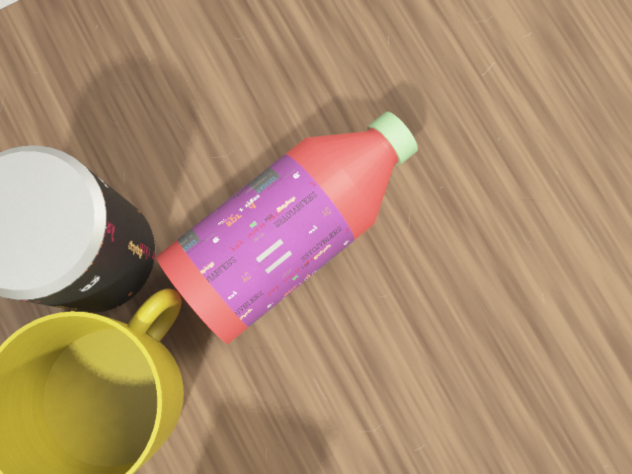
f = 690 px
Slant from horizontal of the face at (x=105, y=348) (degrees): 0°
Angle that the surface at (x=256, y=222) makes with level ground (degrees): 10°
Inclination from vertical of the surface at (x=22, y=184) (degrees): 90°
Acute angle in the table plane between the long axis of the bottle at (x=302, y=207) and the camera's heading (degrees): 51°
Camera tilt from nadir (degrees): 10°
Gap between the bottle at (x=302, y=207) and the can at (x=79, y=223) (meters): 0.01 meters
